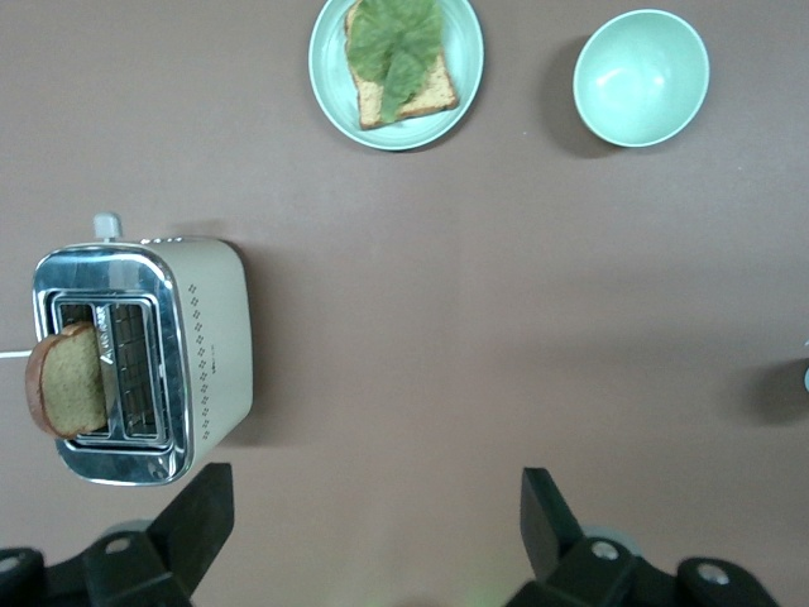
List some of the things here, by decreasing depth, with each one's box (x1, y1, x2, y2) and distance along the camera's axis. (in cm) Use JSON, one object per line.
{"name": "mint green plate", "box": [308, 0, 484, 150], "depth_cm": 55.7}
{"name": "bread slice", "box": [345, 0, 459, 130], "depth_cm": 54.5}
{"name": "green lettuce leaf", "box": [348, 0, 442, 123], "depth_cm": 53.8}
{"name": "mint green bowl", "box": [574, 9, 709, 147], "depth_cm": 52.2}
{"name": "white chrome toaster", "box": [33, 214, 253, 486], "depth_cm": 43.9}
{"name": "bread slice", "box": [25, 322, 107, 439], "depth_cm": 42.5}

